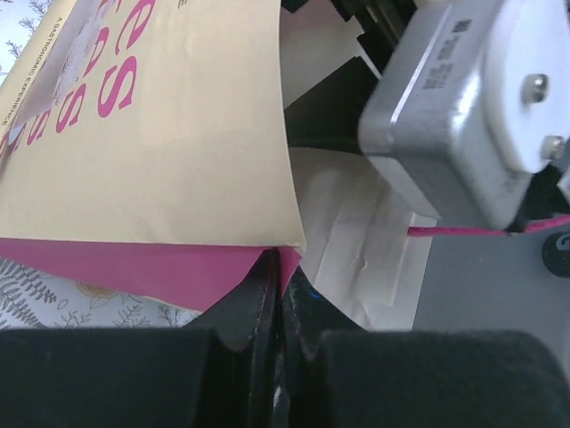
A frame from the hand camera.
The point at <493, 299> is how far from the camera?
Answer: Somewhere near 51.3 cm.
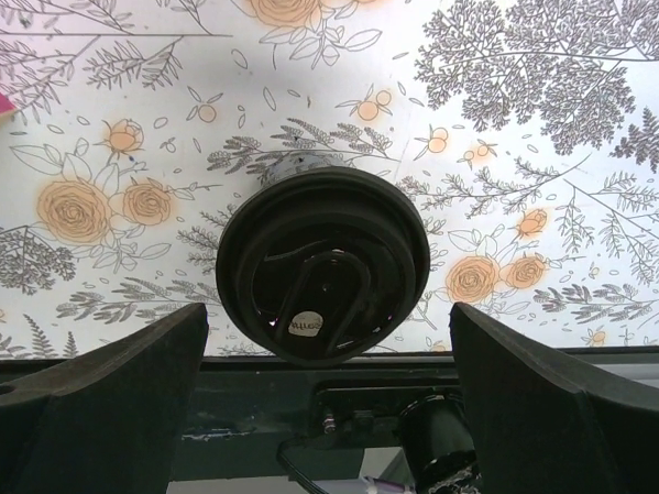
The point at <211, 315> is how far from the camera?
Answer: Somewhere near 29.3 cm.
